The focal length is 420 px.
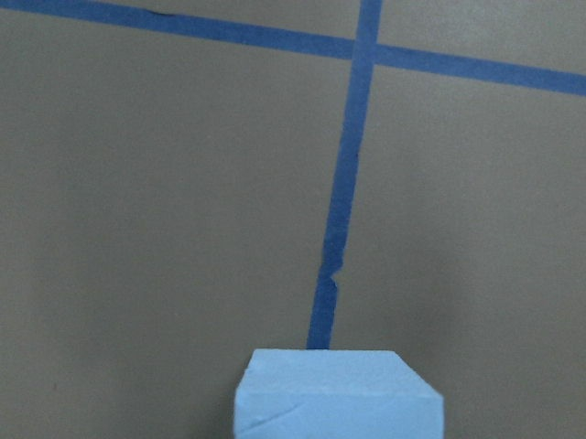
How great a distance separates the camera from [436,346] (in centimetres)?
18.2

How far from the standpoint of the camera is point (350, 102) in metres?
0.190

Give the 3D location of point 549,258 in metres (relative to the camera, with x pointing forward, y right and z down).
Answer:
(0.185, 0.113, 0.018)

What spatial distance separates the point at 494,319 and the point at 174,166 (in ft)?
0.511

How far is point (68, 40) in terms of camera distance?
19.3cm

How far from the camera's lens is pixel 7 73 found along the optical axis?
0.628 ft

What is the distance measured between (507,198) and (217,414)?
158mm

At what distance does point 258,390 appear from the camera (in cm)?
11.8

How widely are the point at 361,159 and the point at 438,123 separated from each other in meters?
0.039

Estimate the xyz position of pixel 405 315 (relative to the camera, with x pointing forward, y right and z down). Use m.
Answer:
(0.183, 0.049, 0.043)

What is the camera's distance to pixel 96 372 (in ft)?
0.593

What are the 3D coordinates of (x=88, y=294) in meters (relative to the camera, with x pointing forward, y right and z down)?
(0.183, -0.089, 0.034)

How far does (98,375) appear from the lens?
0.592 ft

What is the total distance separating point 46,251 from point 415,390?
16.1 cm

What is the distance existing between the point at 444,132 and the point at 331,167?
0.175 feet

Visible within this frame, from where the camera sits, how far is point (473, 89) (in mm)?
191

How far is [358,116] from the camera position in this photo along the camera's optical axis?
0.623ft

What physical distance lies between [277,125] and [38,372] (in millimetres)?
149
